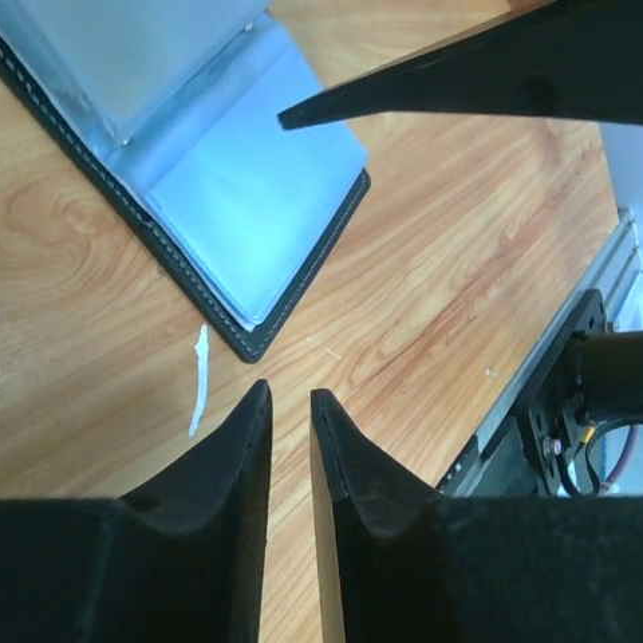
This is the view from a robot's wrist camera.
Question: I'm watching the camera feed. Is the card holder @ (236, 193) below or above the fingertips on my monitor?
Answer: above

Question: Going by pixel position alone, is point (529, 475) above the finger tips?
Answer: no

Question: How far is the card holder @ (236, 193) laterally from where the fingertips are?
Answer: 0.7 inches to the left

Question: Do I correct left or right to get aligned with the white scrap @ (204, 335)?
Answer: left

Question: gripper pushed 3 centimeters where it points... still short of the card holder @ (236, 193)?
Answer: yes

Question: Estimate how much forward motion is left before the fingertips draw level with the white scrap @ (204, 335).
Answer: 1.2 inches

